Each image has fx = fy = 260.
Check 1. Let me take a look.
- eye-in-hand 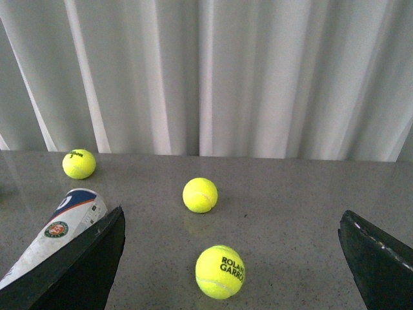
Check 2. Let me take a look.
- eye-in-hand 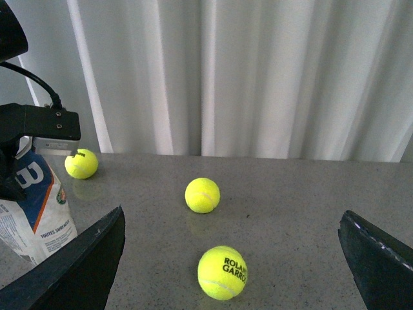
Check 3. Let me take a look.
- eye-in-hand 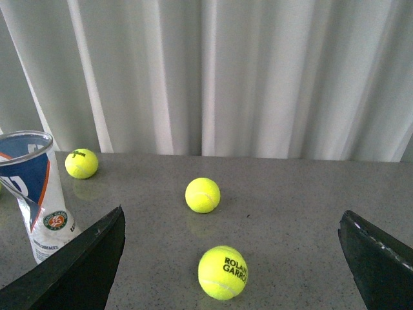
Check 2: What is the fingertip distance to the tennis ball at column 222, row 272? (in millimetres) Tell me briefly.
Around 262 millimeters to the tennis ball at column 222, row 272.
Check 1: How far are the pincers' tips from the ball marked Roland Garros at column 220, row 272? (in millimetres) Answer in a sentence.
Distance is 264 millimeters.
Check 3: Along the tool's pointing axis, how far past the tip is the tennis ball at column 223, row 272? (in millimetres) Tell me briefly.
137 millimeters more.
